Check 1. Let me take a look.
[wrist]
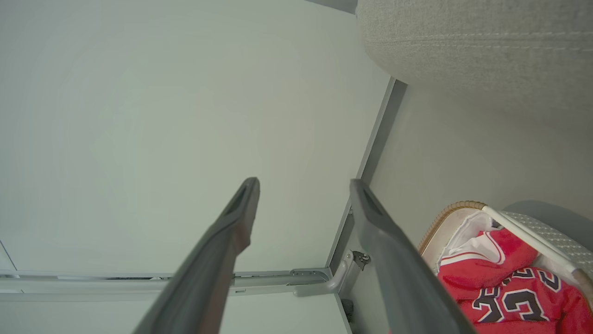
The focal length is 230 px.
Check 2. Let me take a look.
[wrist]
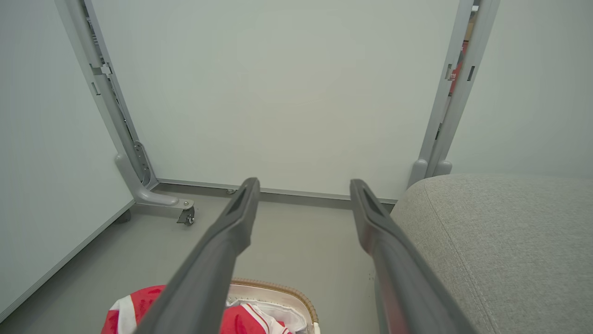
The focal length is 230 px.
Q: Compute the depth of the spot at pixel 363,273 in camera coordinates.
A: Roughly 613 mm.
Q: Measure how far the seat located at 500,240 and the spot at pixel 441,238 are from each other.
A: Roughly 66 mm.
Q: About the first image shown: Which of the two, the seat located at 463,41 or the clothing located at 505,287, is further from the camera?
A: The clothing.
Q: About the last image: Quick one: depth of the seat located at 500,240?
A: Roughly 272 mm.
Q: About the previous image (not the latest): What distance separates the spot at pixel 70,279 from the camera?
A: Roughly 745 mm.
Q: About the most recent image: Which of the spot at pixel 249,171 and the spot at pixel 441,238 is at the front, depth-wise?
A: The spot at pixel 441,238.
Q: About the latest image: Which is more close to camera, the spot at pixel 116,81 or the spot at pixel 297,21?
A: The spot at pixel 297,21.
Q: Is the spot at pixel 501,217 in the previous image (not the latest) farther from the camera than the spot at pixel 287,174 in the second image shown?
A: No.
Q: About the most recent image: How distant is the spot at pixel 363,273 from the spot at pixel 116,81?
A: Roughly 955 mm.
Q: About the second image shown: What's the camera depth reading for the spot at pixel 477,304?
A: Roughly 232 mm.
